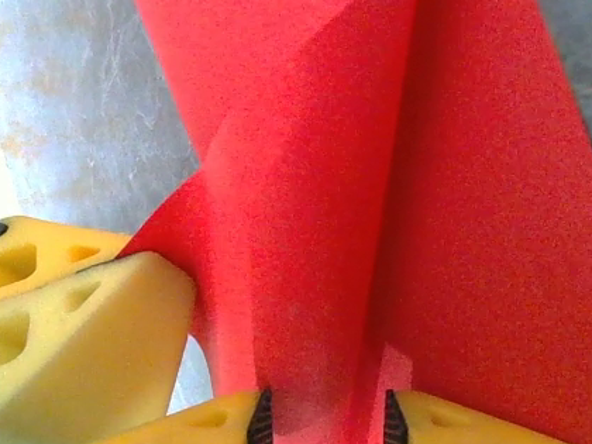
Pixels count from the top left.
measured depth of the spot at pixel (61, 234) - 11.2 cm
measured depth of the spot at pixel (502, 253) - 6.7 cm
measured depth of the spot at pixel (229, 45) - 11.2 cm
